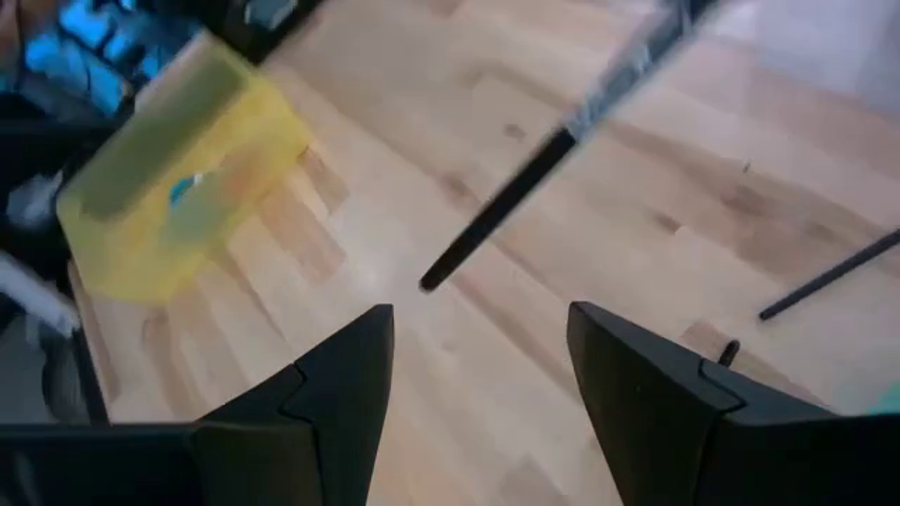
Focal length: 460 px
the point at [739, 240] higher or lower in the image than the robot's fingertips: higher
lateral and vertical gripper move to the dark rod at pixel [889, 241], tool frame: right by 9.2 inches, down by 1.1 inches
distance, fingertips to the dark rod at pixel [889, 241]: 10.8 inches
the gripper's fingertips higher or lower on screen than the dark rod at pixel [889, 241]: lower
